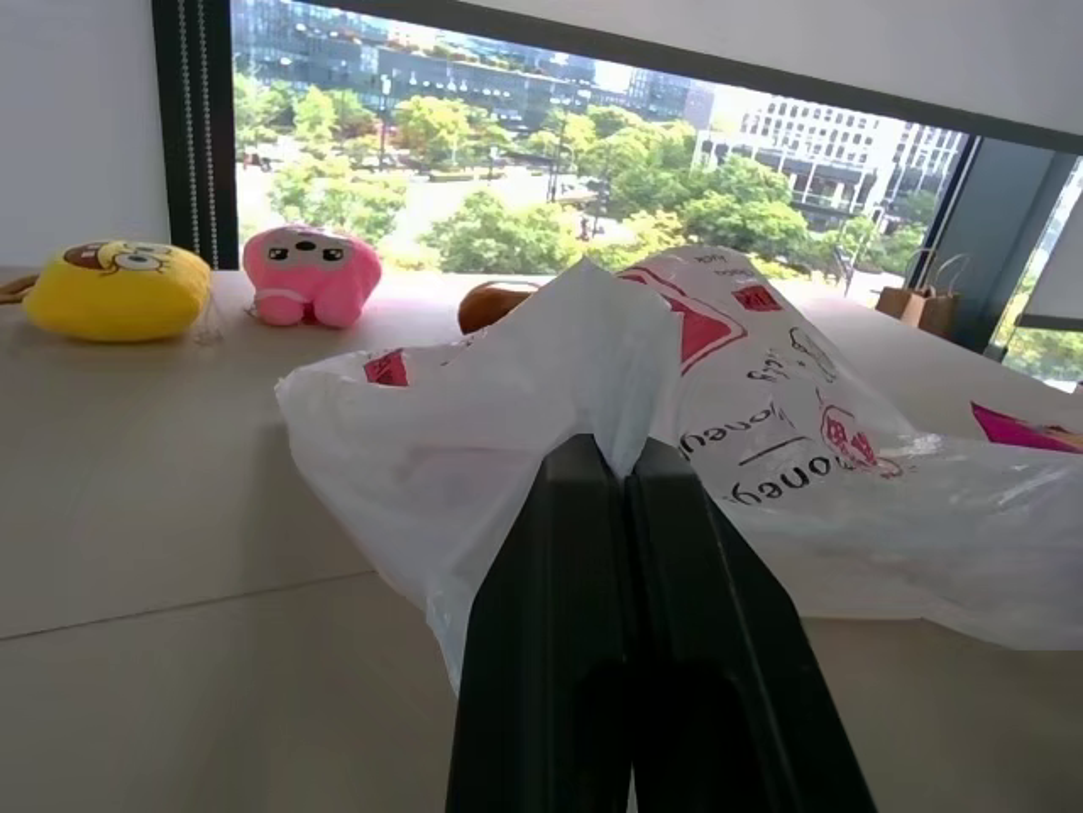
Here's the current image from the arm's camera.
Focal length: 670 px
Hey, how would you shift the plastic bag located at [423, 444] so it ends up where the yellow toy located at [98, 292] is? Use the camera's left/right, up/down and forward/back. Measure in centimeters.
Answer: Left 24.9 centimeters; up 8.1 centimeters; forward 27.2 centimeters.
Taking the pink toy located at [317, 271] as reference, does the yellow toy located at [98, 292] lie to the right or left of it in the picture?
Answer: Left.
is the pink toy located at [317, 271] less than 10 centimeters across
Reply YES or NO.
Answer: YES.
The plastic bag located at [423, 444] is staying where it is; to get the pink toy located at [317, 271] there, must it go farther from the camera or closer to it?
Answer: Closer.
Which way, up or down in the image, would the plastic bag located at [423, 444] have to slide to end up at the pink toy located at [317, 271]?
Answer: Up.
